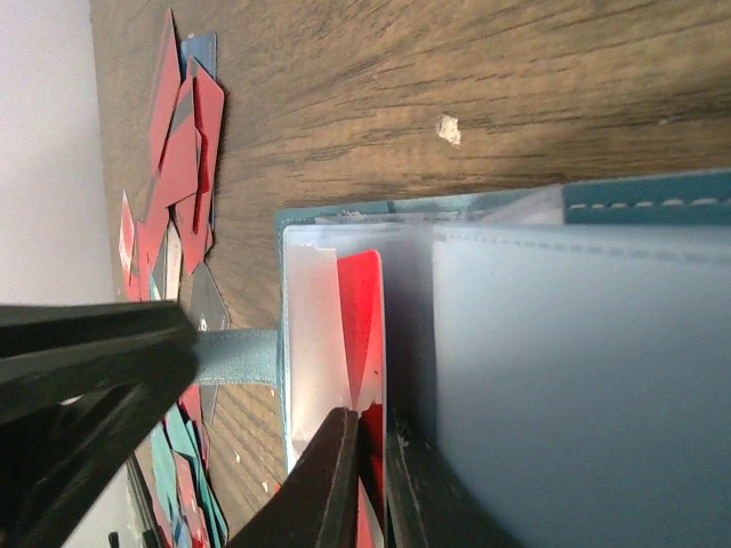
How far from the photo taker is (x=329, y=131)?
4.73 inches

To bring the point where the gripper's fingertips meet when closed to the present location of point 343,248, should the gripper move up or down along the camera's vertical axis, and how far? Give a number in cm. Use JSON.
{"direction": "up", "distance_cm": 4.1}

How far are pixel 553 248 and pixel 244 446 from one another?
0.601ft

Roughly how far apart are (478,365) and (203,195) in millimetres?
179

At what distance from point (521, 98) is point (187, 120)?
0.615 feet

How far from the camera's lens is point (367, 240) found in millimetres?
103

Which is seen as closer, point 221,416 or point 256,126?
point 256,126

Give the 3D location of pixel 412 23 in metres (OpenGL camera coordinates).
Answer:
(0.010, 0.051, -0.091)

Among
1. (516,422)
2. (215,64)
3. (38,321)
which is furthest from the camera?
(215,64)

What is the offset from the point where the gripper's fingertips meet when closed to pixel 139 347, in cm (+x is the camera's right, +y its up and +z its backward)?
(-6.1, 1.5, -2.3)

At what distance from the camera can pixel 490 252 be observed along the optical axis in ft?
0.23

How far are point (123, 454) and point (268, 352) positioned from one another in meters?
0.05

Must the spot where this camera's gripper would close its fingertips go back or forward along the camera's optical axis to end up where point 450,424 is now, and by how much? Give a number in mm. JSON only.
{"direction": "back", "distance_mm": 19}

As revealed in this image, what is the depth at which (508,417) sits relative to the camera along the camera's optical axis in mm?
67

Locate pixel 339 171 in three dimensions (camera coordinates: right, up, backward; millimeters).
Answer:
(-6, 27, -118)

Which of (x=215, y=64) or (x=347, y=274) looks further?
(x=215, y=64)

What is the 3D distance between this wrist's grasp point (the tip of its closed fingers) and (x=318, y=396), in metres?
0.03

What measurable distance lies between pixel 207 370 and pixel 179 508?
9.08 inches

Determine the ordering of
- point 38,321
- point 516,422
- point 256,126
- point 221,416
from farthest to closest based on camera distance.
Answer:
1. point 221,416
2. point 256,126
3. point 38,321
4. point 516,422

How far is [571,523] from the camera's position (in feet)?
0.20

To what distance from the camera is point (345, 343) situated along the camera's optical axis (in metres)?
0.10

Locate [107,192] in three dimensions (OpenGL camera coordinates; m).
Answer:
(-0.303, 0.097, -0.524)

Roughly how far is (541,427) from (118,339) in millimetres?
108

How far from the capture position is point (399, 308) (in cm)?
9.0

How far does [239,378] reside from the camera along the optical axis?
0.516 feet

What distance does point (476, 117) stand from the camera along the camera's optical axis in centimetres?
8.0

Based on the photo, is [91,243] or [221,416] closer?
[221,416]
